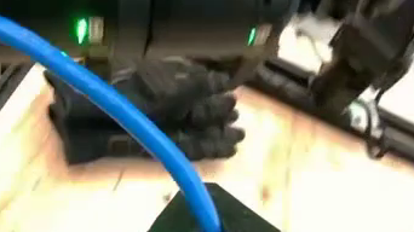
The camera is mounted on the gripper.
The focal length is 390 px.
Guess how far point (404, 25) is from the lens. 42.2 cm
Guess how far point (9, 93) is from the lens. 37.7 cm
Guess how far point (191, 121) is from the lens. 41.8 cm
